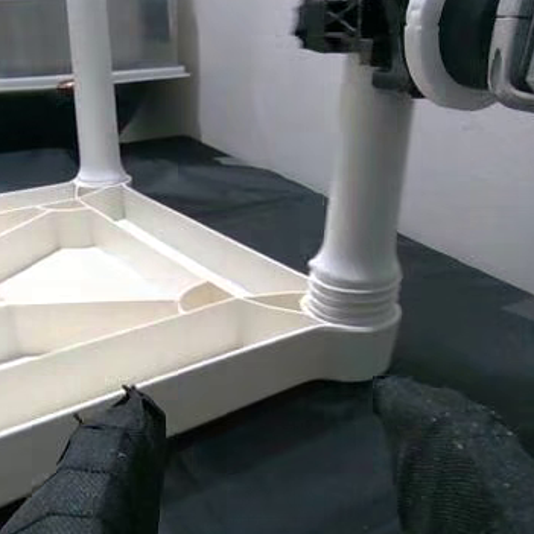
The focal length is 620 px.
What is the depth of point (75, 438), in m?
0.084
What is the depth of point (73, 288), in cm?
45.6
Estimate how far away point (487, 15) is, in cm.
22.6
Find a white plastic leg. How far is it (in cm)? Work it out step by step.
Position in the image: (356, 274)
Edges: (350, 324), (385, 91)
Size in the image = √((385 - 350)² + (324 - 91)²) = 236 px
Physical size ≈ 11.8 cm
Depth = focal length · physical size / size in the image = 620 · 11.8 / 236 = 31.0 cm
